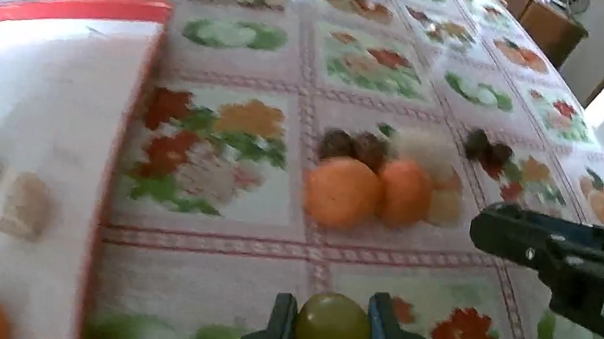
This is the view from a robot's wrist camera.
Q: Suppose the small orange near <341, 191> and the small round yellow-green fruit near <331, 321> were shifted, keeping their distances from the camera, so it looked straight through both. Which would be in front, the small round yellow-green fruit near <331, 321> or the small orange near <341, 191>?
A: the small round yellow-green fruit
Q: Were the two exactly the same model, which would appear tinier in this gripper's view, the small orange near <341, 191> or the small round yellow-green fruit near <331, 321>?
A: the small orange
